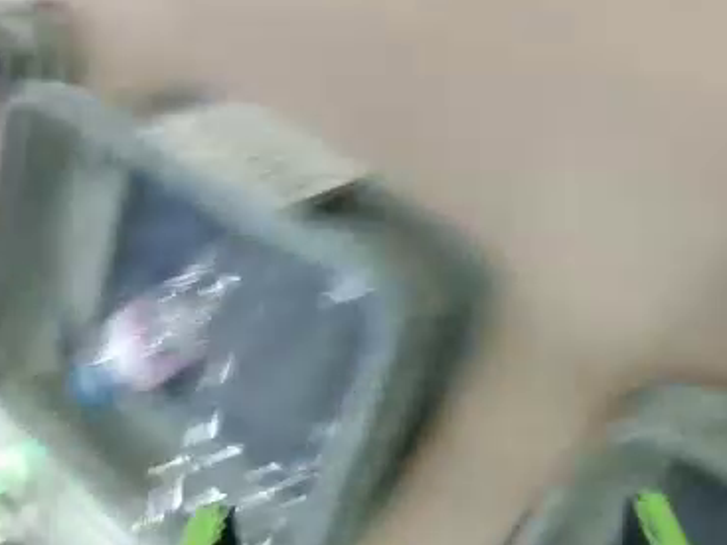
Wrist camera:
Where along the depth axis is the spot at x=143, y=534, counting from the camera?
Close to 388 mm.

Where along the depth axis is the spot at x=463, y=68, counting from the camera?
Close to 377 mm.

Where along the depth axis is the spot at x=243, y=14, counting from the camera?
Close to 450 mm.

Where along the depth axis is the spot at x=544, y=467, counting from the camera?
Close to 363 mm.

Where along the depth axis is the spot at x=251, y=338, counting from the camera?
Close to 444 mm.

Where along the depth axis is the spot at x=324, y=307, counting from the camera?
Close to 417 mm.

